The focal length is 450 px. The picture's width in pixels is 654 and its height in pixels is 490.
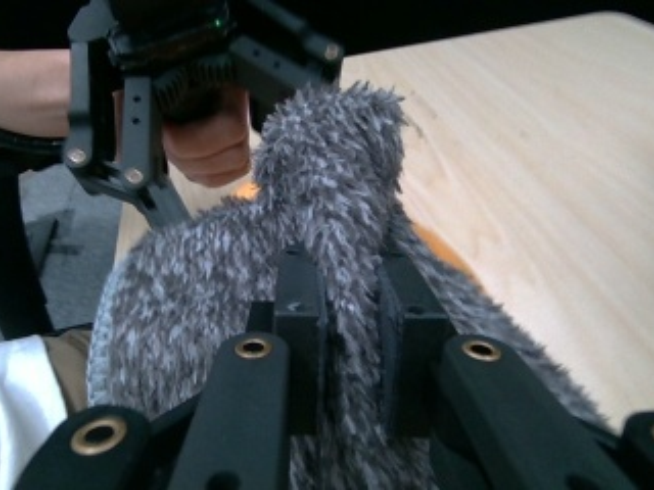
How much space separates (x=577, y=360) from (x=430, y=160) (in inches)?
7.57

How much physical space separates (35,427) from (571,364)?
329mm

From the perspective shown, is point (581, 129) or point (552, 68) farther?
point (552, 68)

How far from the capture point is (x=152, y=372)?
8.4cm

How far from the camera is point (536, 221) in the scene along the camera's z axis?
313 mm

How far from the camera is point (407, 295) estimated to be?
0.254 ft

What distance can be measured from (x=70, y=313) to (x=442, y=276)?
1229 millimetres

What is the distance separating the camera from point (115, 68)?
0.177 m

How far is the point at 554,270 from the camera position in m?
0.280

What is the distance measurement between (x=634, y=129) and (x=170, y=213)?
0.399 m

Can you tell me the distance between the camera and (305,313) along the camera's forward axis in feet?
0.231

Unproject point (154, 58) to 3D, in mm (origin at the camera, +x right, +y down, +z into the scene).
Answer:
(-69, -74, 171)

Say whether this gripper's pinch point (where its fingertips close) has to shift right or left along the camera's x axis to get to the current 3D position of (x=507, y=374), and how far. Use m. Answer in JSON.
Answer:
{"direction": "right", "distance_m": 0.024}

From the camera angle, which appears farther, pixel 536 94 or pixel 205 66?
pixel 536 94

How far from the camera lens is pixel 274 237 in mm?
95

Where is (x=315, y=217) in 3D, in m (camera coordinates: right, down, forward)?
(-0.002, -0.006, 0.092)

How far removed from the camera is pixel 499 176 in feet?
1.153

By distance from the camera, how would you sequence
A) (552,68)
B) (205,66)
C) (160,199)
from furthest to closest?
(552,68) > (205,66) > (160,199)

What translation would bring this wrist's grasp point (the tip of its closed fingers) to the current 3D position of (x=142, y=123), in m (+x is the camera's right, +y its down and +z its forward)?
(-0.070, -0.052, 0.048)

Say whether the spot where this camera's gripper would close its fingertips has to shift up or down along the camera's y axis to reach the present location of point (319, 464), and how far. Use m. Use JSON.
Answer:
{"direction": "down", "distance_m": 0.031}

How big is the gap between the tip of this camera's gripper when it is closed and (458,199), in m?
0.244

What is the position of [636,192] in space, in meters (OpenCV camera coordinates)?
(0.218, -0.037, 0.328)

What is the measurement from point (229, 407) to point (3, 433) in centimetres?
29.9

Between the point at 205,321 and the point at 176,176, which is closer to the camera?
the point at 205,321

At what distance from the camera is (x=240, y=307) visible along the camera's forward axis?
8.9 centimetres

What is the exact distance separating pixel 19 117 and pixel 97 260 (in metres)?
1.093

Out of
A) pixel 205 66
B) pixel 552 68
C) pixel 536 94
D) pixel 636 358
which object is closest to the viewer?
pixel 205 66
